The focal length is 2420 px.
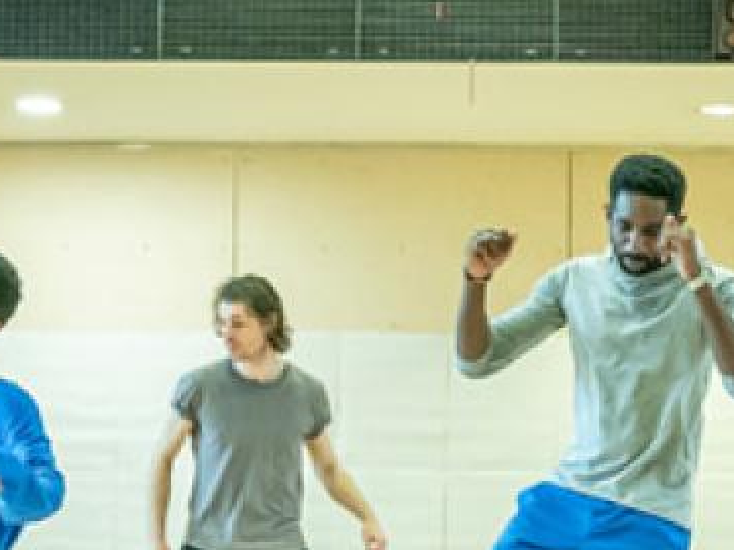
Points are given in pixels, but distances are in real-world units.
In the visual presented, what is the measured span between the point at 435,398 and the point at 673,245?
23.2 ft

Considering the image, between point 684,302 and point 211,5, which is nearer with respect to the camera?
point 684,302

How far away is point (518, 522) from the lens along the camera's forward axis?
489 cm

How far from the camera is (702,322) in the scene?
484 centimetres

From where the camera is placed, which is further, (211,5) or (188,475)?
(188,475)

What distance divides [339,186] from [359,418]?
1.13m

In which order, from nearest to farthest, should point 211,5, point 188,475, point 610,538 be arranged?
1. point 610,538
2. point 211,5
3. point 188,475

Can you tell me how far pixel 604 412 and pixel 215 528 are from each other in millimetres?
2236

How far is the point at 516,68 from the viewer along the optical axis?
9.74 m

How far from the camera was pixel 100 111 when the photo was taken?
36.3ft

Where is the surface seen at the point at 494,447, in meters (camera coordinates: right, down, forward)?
(0.62, 0.83, 11.67)

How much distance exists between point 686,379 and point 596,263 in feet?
1.12

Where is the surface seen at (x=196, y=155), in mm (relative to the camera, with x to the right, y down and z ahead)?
(-817, -577, 11943)

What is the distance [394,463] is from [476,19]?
2.87m

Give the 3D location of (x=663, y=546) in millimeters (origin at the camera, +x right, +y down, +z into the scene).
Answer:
(595, 547, 4823)

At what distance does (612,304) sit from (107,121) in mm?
6718

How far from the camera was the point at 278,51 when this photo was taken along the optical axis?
965 cm

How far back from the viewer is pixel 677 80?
9923 millimetres

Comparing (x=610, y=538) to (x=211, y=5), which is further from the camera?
(x=211, y=5)

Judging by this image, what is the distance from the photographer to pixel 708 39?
9.46 meters

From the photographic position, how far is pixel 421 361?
11.7 meters

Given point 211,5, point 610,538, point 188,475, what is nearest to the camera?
point 610,538

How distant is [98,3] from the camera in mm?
9728
